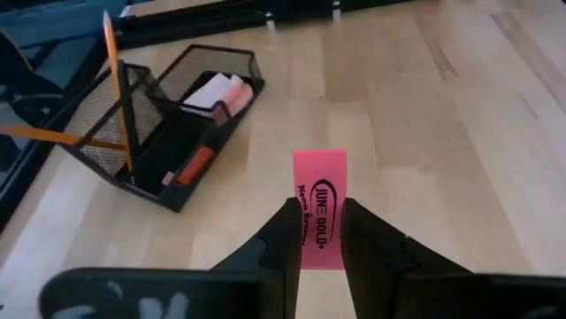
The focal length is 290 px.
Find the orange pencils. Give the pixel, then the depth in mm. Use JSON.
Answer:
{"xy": [111, 48], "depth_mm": 285}

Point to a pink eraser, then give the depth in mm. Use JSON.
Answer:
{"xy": [319, 206], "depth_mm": 96}

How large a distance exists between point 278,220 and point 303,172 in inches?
0.72

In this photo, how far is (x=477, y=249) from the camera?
0.752 ft

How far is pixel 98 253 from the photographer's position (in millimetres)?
287

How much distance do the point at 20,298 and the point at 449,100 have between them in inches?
19.14

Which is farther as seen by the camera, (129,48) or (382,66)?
(129,48)

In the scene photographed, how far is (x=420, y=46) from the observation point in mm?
383

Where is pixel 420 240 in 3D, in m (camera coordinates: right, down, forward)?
(0.114, 0.066, 0.241)

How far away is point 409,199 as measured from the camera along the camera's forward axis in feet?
0.865

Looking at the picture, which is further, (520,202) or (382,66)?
(382,66)

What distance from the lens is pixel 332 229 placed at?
3.82 inches

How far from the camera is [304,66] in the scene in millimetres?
402

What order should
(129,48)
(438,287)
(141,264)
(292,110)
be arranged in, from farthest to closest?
1. (129,48)
2. (292,110)
3. (141,264)
4. (438,287)

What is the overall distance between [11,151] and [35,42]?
2.752 meters

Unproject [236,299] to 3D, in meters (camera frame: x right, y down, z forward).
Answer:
(-0.006, 0.017, 0.036)

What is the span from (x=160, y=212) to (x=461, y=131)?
1.073ft

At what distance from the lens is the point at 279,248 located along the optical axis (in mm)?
67

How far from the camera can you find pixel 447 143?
0.953 feet
